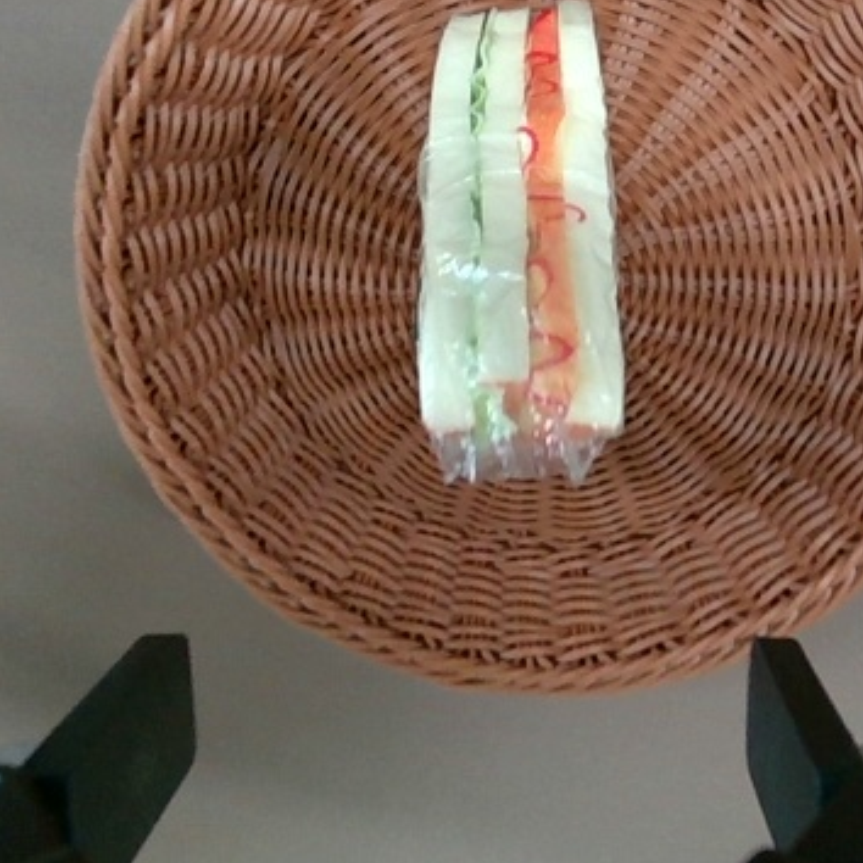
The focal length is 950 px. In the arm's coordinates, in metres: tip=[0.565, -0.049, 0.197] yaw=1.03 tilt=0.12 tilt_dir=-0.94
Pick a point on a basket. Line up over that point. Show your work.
Basket: pixel (820, 147)
Spot straight below the gripper: (510, 483)
Offset right in the image ≈ 0.097 m
Offset up in the image ≈ 0.072 m
Image right, in the arm's axes = (cos(yaw), sin(yaw)) = (cos(1.03), sin(1.03)) = (0.515, 0.857)
Image up, in the arm's axes = (-sin(yaw), cos(yaw)) = (-0.857, 0.515)
Move = offset right · image right + offset up · image up = 0.097 · (0.515, 0.857) + 0.072 · (-0.857, 0.515) = (-0.012, 0.120) m
New position = tip + move = (0.565, -0.049) + (-0.012, 0.120) = (0.553, 0.071) m
Distance to move = √((-0.012)² + 0.120²) = 0.121 m
Lined up before moving (within 0.02 m)? 0.121 ≥ 0.02, so no
